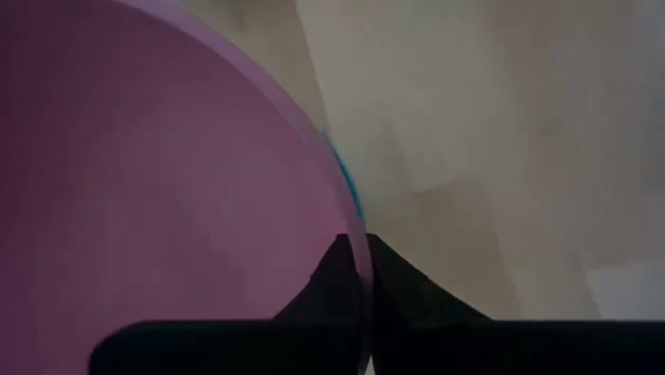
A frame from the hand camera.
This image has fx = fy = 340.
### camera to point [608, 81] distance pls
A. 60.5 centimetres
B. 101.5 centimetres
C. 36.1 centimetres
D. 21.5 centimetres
D. 21.5 centimetres

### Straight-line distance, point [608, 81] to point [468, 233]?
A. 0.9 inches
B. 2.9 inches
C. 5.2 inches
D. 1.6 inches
C. 5.2 inches

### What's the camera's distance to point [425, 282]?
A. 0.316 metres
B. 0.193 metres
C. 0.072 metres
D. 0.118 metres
C. 0.072 metres

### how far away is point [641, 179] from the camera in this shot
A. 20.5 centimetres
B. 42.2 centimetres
A. 20.5 centimetres

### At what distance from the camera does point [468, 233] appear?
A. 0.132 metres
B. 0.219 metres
B. 0.219 metres

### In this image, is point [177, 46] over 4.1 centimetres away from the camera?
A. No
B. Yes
B. Yes

